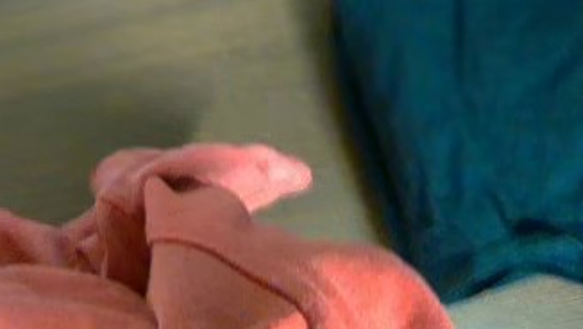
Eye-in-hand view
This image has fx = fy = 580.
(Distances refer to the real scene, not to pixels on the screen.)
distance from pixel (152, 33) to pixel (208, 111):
74 millimetres
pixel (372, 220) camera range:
426 millimetres
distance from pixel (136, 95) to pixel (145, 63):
26 millimetres
